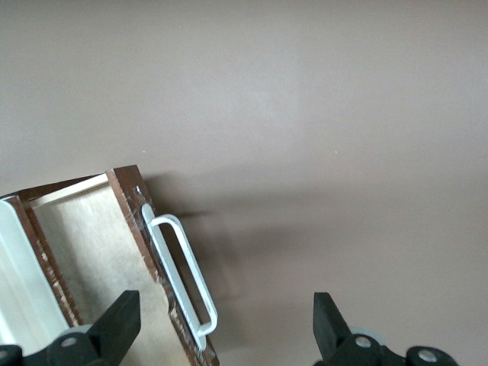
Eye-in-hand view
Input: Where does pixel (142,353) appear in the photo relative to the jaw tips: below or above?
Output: Below.
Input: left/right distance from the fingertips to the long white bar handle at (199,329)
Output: 0.042 meters left.
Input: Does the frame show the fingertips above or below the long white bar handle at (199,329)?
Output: Above.
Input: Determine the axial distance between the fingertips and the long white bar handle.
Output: ~0.159 meters.
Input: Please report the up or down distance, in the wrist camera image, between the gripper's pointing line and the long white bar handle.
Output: 0.142 meters down.
